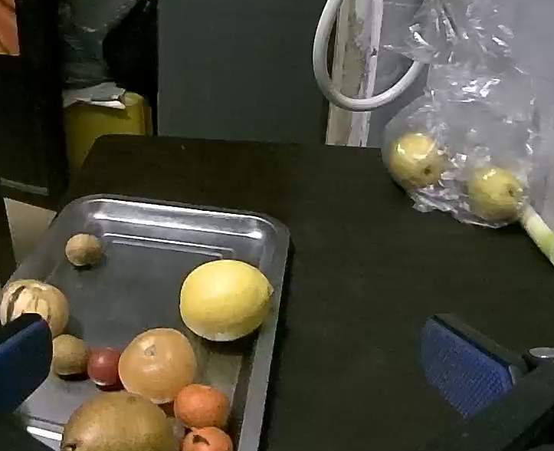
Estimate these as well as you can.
Work out whether point <316, 162> or point <545, 146> is the more distant one.
(A) point <316, 162>
(B) point <545, 146>
=> A
distance camera point <435, 173>
(A) 0.58 metres
(B) 0.23 metres
(C) 0.92 metres
(D) 0.37 metres
=> A
Guess how far point <117, 193> is from the lens.
(A) 0.56 metres
(B) 0.31 metres
=> A
Please tell me the depth of point <414, 73> as seen from the camera.
(A) 0.38 metres
(B) 0.82 metres
=> B
does point <284, 51> sit closer to the lens than point <13, 77> does
(A) No
(B) Yes
=> B
